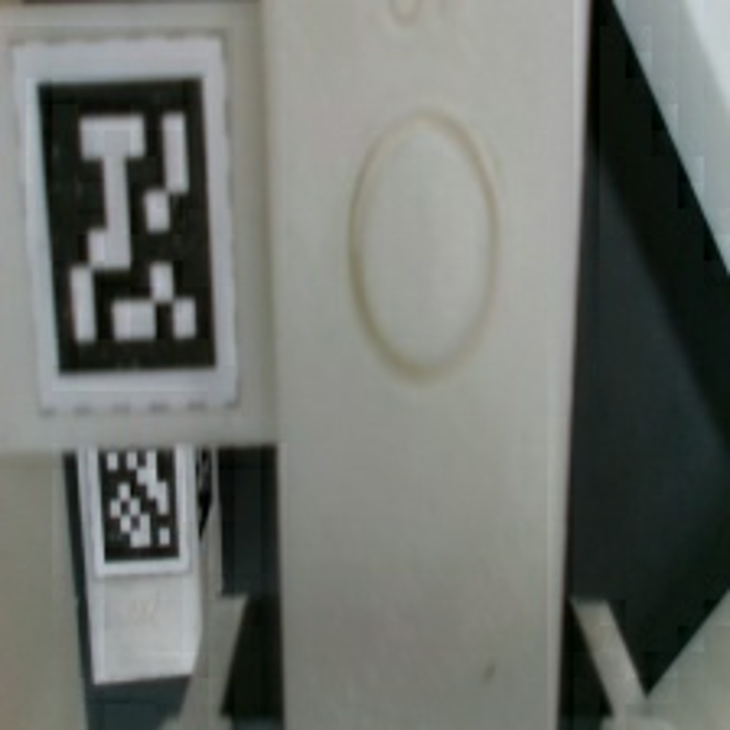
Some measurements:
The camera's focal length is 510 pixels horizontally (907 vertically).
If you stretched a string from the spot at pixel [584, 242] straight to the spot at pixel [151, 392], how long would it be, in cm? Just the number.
13.6
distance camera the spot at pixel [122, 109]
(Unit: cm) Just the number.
6.1
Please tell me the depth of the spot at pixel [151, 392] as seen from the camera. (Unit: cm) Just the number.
6.3
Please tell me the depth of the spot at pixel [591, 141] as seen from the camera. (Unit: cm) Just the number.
15.6
